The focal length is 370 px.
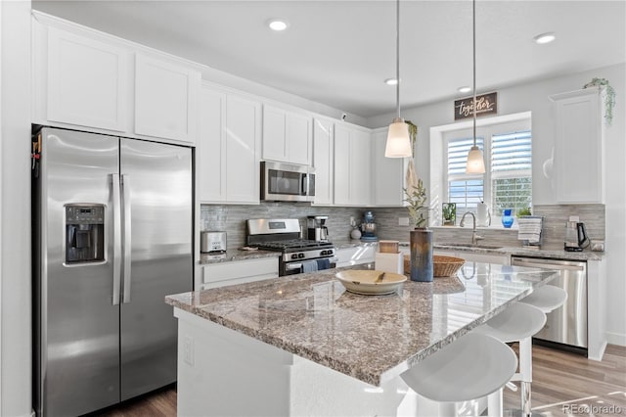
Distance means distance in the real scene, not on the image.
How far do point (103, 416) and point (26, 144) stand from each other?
1720 mm

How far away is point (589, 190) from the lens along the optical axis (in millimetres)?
3473

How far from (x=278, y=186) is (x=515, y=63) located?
2.58 m

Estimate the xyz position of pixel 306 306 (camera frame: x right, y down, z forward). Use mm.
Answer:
(-23, 361, 1360)

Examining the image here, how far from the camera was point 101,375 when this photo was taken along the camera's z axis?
231 cm

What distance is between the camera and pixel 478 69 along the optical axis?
3643 millimetres

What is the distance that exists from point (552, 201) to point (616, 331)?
136cm

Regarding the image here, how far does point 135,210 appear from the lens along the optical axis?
2439 mm

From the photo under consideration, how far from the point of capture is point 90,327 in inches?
88.7

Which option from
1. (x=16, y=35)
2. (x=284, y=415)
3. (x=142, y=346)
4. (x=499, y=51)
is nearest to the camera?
(x=284, y=415)

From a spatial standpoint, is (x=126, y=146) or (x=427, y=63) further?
(x=427, y=63)

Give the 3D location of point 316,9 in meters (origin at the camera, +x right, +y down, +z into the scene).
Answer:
(0.02, -1.39, 2.59)

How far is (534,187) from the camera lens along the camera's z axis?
4.04m

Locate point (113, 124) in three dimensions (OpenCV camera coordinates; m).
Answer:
(-1.30, -0.55, 2.41)

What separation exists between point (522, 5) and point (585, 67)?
1611mm

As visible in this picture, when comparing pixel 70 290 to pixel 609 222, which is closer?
pixel 70 290

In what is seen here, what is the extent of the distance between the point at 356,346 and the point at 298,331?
0.62ft

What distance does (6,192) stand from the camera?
2.07 metres

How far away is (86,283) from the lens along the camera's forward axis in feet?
7.34

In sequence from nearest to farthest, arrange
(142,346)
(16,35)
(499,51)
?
(16,35), (142,346), (499,51)

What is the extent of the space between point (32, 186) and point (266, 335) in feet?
6.56

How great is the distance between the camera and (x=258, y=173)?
3.71 metres

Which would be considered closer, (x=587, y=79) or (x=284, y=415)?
(x=284, y=415)
